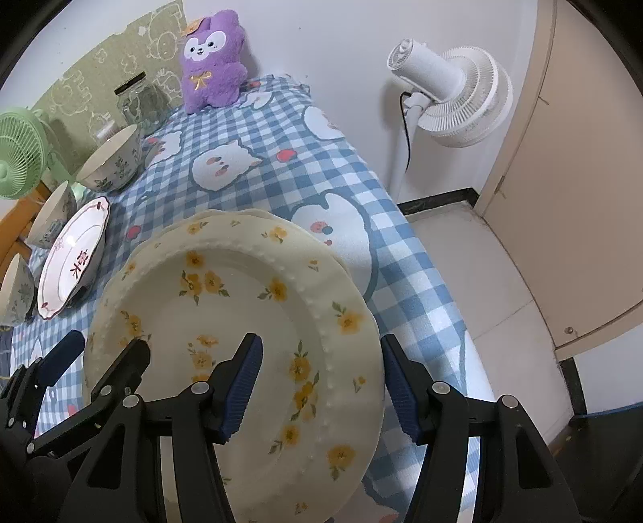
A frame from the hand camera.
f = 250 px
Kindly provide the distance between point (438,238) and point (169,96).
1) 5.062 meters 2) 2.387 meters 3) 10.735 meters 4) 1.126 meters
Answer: 4
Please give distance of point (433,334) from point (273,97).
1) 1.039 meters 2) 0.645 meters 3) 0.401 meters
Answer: 3
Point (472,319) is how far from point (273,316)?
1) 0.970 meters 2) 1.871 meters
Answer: 1
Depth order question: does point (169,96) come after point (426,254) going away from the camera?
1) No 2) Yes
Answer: 2
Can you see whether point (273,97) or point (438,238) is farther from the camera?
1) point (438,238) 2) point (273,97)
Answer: 1
